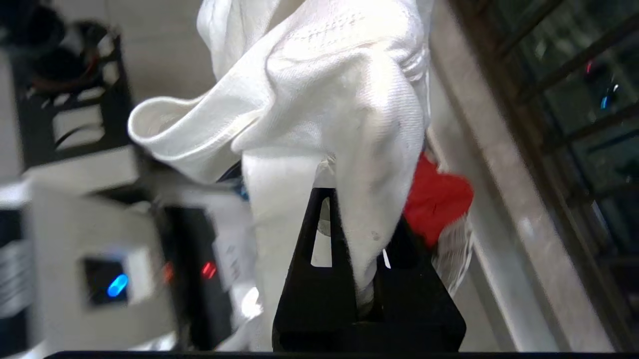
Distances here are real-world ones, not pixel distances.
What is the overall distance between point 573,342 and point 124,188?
2.920ft

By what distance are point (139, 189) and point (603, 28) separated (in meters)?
0.843

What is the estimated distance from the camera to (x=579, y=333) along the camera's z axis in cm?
65.4

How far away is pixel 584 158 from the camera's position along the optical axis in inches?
26.96

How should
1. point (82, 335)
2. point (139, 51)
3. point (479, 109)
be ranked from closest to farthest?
point (82, 335), point (479, 109), point (139, 51)

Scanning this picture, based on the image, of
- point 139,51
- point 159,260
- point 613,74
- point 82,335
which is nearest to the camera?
point 82,335

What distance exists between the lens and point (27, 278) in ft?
0.679

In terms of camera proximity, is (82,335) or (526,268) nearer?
(82,335)

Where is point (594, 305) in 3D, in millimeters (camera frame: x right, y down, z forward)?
(575, 264, 670)

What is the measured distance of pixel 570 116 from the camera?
68.9 cm

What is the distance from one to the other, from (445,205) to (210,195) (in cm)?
48.1

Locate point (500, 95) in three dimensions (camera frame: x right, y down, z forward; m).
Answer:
(0.449, -0.213, 0.800)

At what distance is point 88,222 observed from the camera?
29.1 centimetres

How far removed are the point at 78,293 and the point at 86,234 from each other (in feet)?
0.191

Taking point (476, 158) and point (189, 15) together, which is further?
point (189, 15)

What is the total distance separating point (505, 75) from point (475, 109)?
0.104m

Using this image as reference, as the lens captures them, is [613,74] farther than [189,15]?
No

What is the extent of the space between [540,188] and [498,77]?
11.29 inches

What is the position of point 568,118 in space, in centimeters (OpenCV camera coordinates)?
(54.0, -13.5, 69.4)

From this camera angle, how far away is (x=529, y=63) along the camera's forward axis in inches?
29.35

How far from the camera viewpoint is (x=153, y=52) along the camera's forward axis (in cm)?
112.6

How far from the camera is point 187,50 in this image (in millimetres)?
1135

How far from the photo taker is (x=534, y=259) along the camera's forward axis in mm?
714
